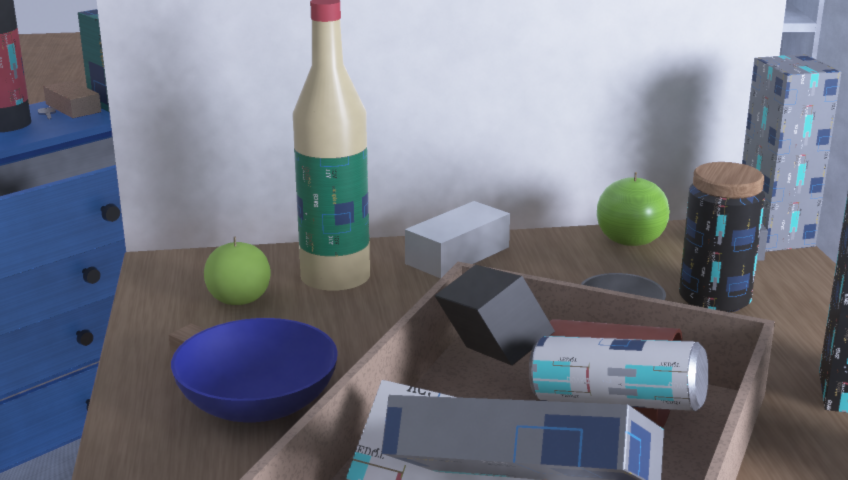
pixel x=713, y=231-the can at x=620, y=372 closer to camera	can at x=620, y=372
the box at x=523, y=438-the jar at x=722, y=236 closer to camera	box
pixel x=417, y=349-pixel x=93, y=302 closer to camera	pixel x=417, y=349
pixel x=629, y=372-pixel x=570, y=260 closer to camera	pixel x=629, y=372
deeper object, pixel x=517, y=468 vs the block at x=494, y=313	block at x=494, y=313
